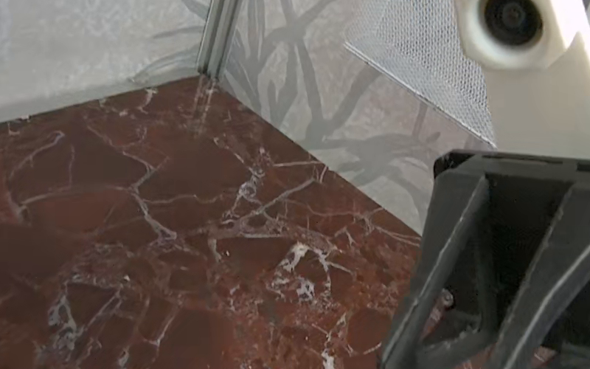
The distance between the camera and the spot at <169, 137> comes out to 0.73 meters.
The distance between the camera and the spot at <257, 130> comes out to 0.80 meters.
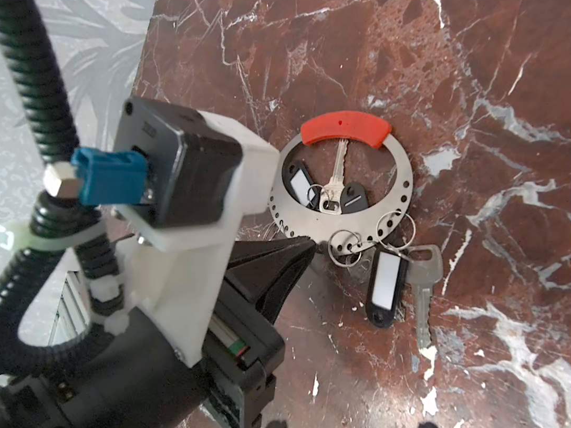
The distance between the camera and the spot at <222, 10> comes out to 0.42 meters.
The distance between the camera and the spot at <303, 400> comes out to 0.24 meters.
